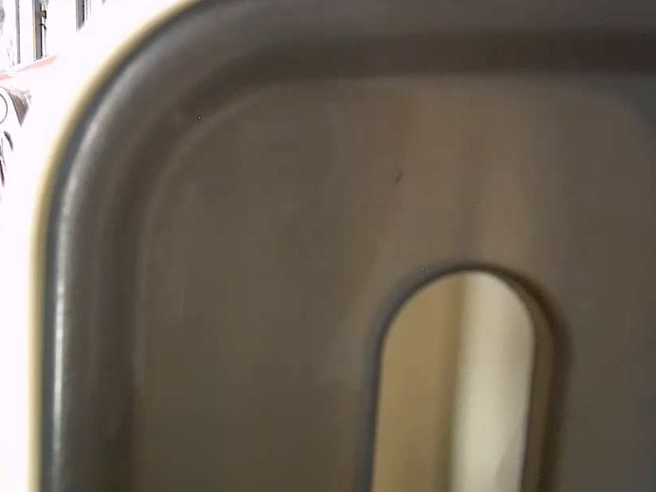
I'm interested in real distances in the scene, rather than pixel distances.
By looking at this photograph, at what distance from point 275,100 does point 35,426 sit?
47 millimetres

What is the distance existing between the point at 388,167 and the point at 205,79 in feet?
0.077

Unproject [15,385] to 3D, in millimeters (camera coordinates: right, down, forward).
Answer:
(-37, 16, 56)

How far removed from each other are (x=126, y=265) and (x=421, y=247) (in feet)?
0.119

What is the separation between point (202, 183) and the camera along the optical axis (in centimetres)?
6.3

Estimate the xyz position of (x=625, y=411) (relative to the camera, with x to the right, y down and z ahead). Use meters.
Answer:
(0.038, 0.021, 0.085)

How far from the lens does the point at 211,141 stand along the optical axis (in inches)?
2.46

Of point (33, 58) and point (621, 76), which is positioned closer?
point (621, 76)

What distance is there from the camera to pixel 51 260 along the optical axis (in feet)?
0.185

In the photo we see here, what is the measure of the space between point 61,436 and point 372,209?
0.152 feet

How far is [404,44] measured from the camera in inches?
2.58

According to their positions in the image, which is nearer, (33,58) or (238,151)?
(238,151)

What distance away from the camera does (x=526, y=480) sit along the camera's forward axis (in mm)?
91

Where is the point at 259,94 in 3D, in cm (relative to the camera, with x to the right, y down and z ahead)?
(-0.8, -1.6, 6.3)

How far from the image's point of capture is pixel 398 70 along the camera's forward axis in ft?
0.217

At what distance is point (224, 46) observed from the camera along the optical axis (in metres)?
0.060

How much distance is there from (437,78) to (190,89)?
0.028 metres

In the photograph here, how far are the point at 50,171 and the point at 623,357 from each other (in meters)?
0.076

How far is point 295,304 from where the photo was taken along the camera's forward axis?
0.068 meters

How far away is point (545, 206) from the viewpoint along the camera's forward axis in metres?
0.075

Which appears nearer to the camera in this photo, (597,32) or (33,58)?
(597,32)
